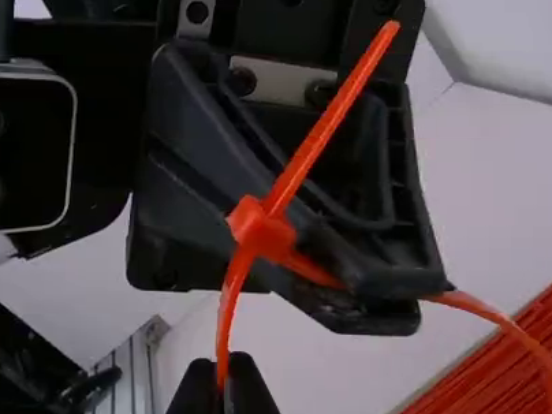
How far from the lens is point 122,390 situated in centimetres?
78.8

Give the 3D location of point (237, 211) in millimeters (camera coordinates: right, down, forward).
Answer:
(-7, 1, 90)

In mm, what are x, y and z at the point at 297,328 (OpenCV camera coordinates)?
(26, 157, 706)

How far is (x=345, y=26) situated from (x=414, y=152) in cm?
4.3

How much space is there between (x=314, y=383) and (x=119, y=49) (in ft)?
1.78

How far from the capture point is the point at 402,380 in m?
0.55

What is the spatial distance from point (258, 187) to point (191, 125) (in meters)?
0.03

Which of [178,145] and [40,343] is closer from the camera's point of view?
[178,145]

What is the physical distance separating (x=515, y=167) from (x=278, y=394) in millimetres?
392

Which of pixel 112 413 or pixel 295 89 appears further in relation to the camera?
pixel 112 413

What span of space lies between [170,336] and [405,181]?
82.7 cm

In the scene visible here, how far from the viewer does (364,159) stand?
0.419 ft

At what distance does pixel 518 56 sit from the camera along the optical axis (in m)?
0.74

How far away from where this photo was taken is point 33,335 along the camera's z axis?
1.91 metres

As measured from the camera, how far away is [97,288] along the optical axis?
843mm

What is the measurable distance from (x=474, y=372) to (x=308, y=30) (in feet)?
1.46

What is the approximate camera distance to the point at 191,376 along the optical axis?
0.08 m

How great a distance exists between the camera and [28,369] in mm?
1973

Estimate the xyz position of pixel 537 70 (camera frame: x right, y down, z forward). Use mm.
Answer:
(335, -177, 719)

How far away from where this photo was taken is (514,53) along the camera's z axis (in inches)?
29.00

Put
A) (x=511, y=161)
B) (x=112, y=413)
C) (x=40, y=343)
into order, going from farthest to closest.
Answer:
1. (x=40, y=343)
2. (x=112, y=413)
3. (x=511, y=161)

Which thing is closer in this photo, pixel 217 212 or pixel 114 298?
pixel 217 212

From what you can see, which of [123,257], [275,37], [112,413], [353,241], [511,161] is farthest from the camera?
[123,257]
